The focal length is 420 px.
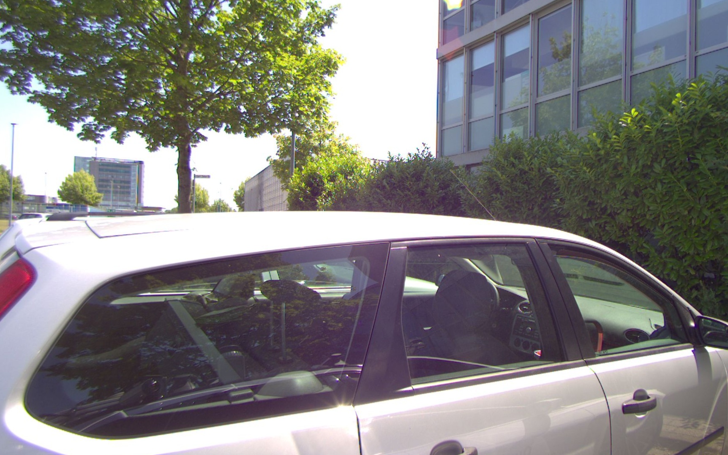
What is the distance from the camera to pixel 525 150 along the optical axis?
23.6ft

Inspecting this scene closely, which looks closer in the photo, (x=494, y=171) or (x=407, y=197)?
(x=494, y=171)

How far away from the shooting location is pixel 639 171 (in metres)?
4.95

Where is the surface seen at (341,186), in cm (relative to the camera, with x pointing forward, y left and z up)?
(1194, 63, 113)

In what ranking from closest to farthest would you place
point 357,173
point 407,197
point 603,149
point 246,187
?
point 603,149 → point 407,197 → point 357,173 → point 246,187

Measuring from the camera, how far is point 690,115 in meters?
4.44

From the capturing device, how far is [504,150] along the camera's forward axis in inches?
310

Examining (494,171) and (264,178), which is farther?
(264,178)

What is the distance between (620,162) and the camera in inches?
196

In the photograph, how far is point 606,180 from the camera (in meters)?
5.10

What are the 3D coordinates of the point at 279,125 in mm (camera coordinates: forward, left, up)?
(10301, 2080, 2407)

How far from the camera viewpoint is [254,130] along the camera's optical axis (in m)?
11.7

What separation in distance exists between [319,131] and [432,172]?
11.1m

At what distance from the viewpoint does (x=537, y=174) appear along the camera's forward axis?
6.83 metres

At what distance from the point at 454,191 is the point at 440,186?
623mm

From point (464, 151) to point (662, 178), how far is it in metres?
8.25

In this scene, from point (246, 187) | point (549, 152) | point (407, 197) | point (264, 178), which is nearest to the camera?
point (549, 152)

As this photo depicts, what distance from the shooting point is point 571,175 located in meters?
5.60

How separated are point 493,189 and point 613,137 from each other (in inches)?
99.4

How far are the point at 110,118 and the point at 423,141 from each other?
7423 mm

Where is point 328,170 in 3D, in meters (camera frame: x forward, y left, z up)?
(12.97, 1.10, 1.71)

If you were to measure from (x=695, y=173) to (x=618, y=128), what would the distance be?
0.99 m

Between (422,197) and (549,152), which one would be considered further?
(422,197)
